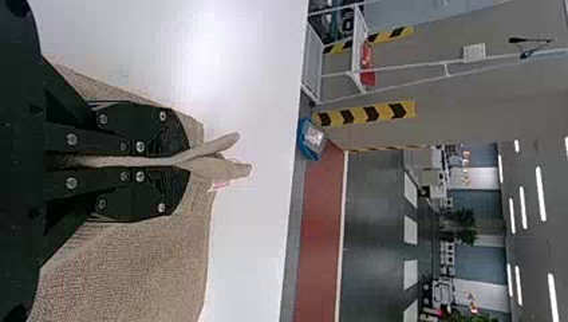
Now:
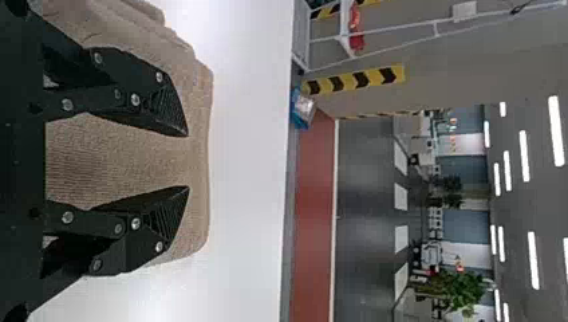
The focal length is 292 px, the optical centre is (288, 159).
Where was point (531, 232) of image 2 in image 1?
[550, 274]
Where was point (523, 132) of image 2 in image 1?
[538, 168]
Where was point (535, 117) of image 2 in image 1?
[551, 153]
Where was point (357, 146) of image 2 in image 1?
[366, 177]
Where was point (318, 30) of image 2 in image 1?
[329, 66]
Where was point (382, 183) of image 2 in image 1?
[391, 216]
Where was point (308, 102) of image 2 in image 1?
[318, 134]
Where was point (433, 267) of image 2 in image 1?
[444, 307]
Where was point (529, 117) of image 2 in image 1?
[545, 153]
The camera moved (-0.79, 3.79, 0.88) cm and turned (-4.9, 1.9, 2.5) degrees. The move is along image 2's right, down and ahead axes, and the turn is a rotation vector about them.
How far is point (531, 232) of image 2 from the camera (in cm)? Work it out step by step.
Match in image 1: (550, 274)
Lens distortion: small
With the camera's turn undone = (550, 274) rotated by (4.9, -1.9, -2.5) degrees = (530, 233)
Shift in x = 530 - 531 = -1 px, too small to triangulate
Depth by eye ≈ 635.9 cm
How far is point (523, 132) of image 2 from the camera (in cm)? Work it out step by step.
Match in image 1: (538, 168)
Lens distortion: small
With the camera's turn undone = (538, 168) rotated by (4.9, -1.9, -2.5) degrees = (522, 133)
Shift in x = 522 - 523 = -1 px, too small to triangulate
Depth by eye ≈ 683.2 cm
